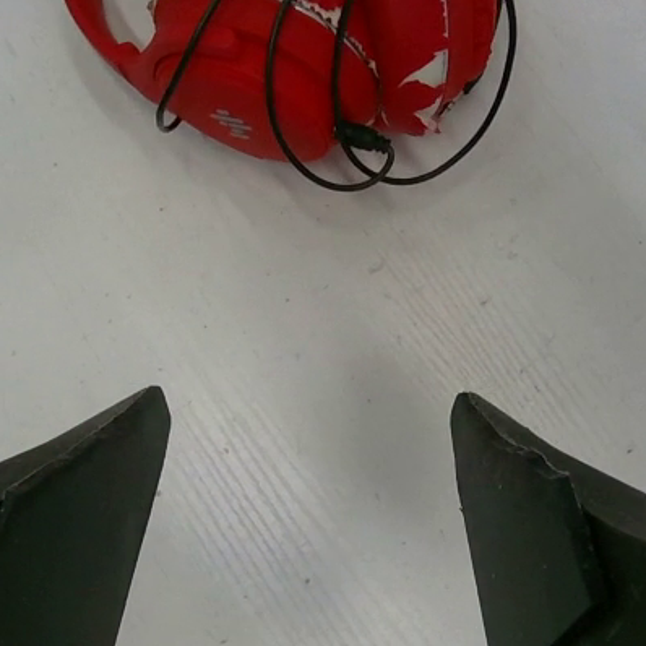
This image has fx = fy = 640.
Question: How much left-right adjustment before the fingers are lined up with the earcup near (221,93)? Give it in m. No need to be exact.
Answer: For the earcup near (221,93): 0.03 metres left.

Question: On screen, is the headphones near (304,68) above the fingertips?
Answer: Yes.

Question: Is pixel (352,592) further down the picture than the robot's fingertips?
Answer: Yes.

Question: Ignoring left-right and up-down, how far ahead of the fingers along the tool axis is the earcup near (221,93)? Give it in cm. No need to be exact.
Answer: I'd say 12 centimetres.

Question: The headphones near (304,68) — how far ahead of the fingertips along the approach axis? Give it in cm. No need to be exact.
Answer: Around 12 centimetres to go.

